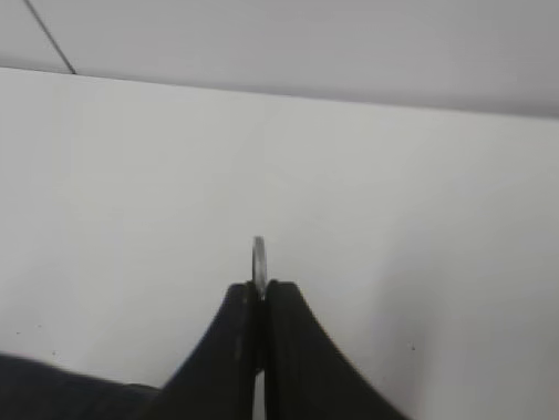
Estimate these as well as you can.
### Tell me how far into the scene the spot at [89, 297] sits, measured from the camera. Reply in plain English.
The camera's distance to the spot at [89, 297] comes out to 350 millimeters.

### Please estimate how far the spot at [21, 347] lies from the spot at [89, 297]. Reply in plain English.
distance from the spot at [21, 347] to the spot at [89, 297] is roughly 52 millimeters

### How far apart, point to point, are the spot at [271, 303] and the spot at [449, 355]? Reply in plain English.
A string stretched from the spot at [271, 303] to the spot at [449, 355] would measure 192 millimeters.

